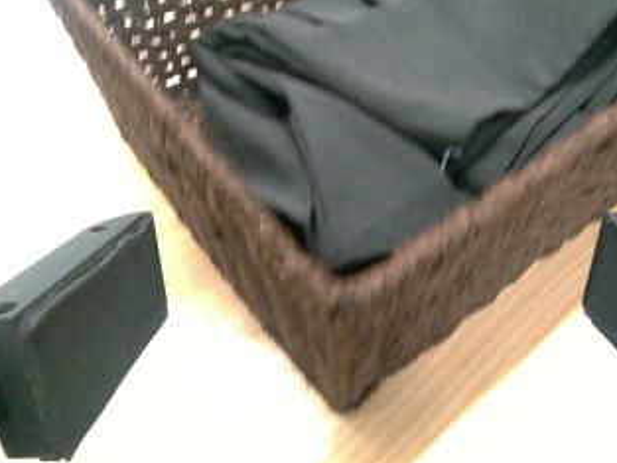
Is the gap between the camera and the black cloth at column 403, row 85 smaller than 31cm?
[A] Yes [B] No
A
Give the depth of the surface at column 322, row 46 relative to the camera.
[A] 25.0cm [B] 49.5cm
A
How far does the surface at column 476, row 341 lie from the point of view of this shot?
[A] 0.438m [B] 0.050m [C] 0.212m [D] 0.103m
C
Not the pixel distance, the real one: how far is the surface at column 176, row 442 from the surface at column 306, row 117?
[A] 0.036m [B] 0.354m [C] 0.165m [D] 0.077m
C
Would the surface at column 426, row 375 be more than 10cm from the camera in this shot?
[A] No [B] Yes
B
